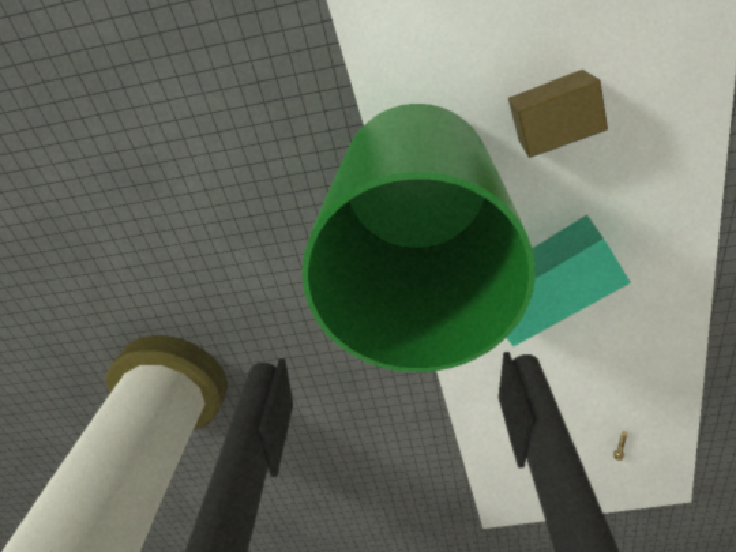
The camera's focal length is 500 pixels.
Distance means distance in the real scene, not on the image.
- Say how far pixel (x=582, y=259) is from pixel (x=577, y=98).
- around 10 cm
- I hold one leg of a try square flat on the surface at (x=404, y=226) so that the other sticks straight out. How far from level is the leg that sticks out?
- around 90°
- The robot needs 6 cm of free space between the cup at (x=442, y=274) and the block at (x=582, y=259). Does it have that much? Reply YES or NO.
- NO
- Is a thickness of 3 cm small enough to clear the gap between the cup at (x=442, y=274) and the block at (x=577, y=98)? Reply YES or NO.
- NO
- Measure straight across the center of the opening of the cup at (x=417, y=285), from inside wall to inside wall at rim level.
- around 9 cm
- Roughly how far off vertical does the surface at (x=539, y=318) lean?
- around 90°
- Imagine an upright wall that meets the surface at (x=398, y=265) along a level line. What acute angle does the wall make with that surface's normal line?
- around 88°
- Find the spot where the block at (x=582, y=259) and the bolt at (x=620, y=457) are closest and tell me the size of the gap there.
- around 16 cm
